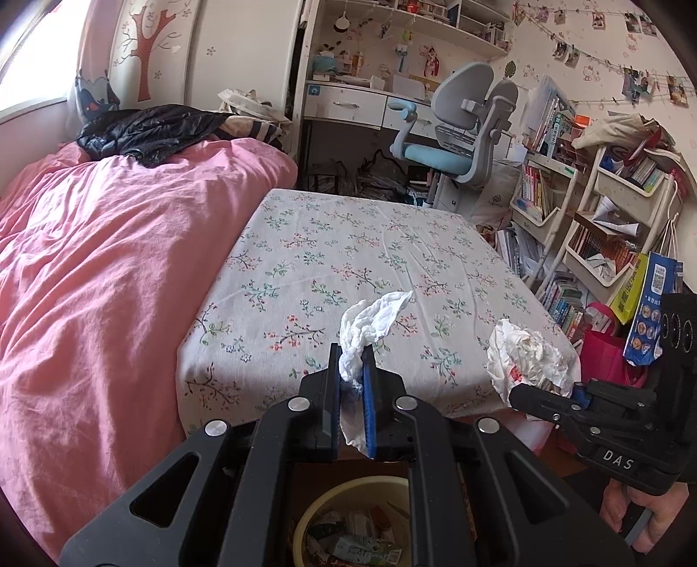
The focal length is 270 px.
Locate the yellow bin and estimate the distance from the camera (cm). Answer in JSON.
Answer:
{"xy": [348, 493], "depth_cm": 28.8}

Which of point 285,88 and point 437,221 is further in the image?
point 285,88

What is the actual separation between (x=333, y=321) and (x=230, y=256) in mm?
181

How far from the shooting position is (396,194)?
1734 mm

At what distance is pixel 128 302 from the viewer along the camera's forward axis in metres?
0.202

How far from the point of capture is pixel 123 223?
0.886ft

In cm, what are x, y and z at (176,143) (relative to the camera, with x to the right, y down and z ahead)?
(-49.9, -41.0, 58.9)

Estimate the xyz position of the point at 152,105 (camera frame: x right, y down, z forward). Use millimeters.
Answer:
(-1085, -993, 942)

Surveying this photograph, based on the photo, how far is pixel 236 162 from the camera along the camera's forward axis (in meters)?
0.618

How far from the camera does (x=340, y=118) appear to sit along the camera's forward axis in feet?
3.964

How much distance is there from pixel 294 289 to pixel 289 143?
3.724 feet

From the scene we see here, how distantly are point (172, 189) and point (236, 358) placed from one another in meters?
0.367

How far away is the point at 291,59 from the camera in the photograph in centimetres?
95.8

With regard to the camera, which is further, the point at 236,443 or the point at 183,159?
the point at 183,159

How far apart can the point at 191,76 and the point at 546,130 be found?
1741mm

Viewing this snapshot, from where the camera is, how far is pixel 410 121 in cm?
88.1

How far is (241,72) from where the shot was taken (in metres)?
0.966

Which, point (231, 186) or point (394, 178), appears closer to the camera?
point (231, 186)
